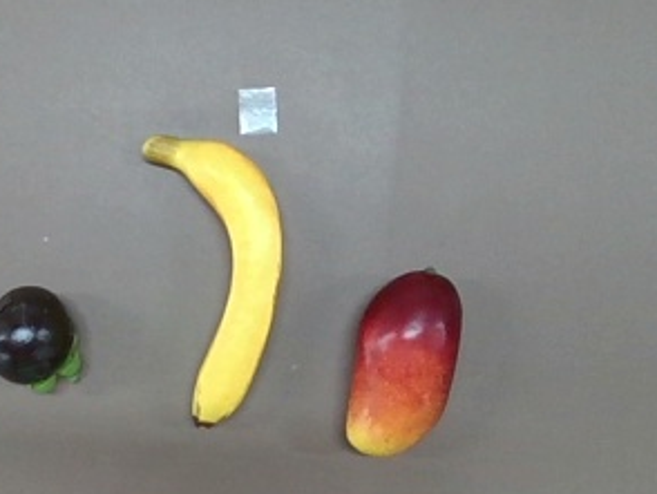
Find the depth of the spot at (88, 403).
About 22 inches.
Give me the direct distance from the spot at (347, 83) to the spot at (188, 374).
About 9 inches.
Along the viewing direction, how far away is the spot at (450, 88)?
About 23 inches.
For this image, determine the depth of the spot at (240, 79).
About 23 inches.
